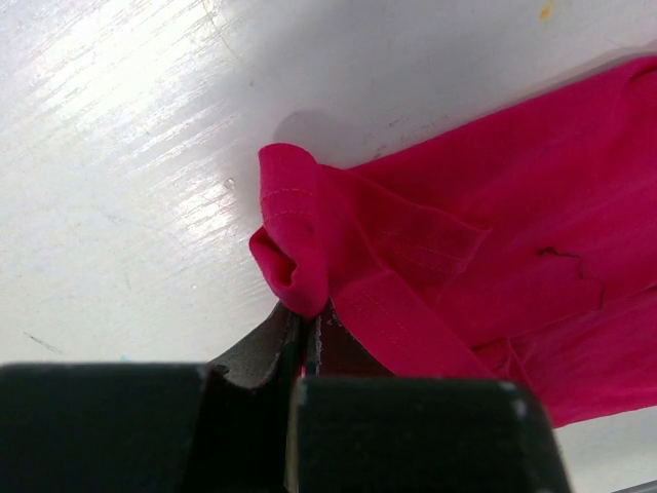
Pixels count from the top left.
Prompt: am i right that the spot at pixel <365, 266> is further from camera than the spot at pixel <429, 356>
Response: No.

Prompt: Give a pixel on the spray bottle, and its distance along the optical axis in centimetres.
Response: No spray bottle in view, so I can't say.

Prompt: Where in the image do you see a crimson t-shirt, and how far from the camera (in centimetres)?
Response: <493, 267>, 16 cm

